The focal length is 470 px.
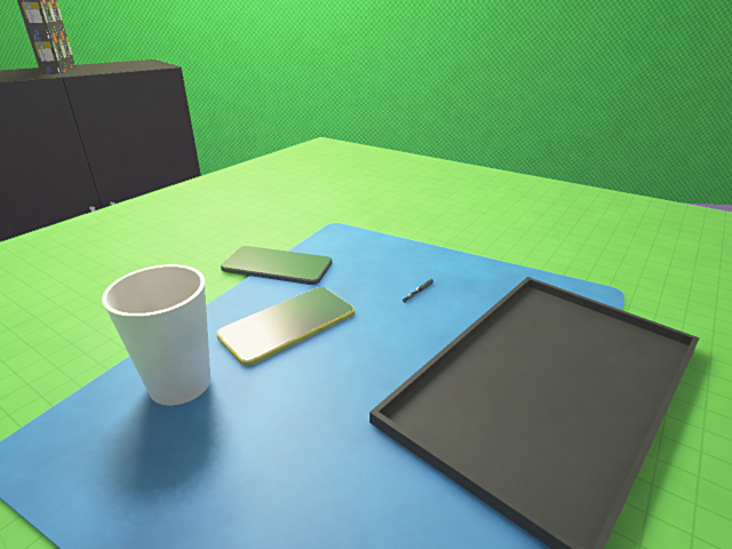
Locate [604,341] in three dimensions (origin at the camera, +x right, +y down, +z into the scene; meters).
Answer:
(0.256, 0.072, 0.508)

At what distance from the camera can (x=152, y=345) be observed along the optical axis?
1.259ft

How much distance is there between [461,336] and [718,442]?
0.232m

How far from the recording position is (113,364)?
1.579 feet

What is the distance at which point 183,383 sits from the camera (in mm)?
419

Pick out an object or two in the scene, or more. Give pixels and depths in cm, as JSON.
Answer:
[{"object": "phone", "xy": [284, 325], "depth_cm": 52.2}, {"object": "cup", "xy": [166, 333], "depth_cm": 38.0}, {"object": "tray", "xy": [543, 410], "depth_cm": 42.3}]

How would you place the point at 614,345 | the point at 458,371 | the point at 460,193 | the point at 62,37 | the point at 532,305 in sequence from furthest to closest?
the point at 62,37, the point at 460,193, the point at 532,305, the point at 614,345, the point at 458,371

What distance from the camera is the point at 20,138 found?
1296mm

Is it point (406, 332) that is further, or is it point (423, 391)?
point (406, 332)

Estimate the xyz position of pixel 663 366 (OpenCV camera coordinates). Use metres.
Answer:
(0.298, 0.092, 0.474)

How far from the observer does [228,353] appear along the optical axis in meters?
0.492

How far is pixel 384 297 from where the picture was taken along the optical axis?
0.586 metres

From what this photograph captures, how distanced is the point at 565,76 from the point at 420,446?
2.648 meters

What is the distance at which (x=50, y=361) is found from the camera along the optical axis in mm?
484

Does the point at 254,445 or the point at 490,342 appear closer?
the point at 254,445

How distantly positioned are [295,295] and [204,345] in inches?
7.11

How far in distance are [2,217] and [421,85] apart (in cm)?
206.6

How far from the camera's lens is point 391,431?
1.295 feet
